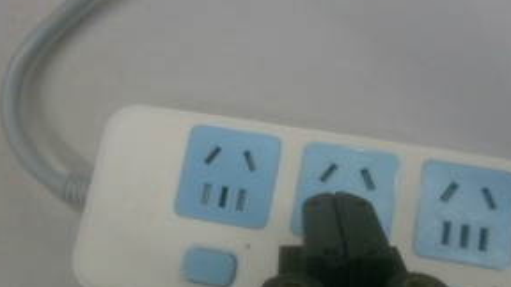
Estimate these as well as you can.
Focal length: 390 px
Input: The blue button width, in cm? Tell me briefly.
Output: 1.2 centimetres wide.
Input: What length does the blue button have, in cm? Tell me briefly.
Output: close to 1.8 centimetres
Input: Could you check which is nearer to the camera, the white table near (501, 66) or the white power strip? Tell me briefly.
Output: The white power strip is closest.
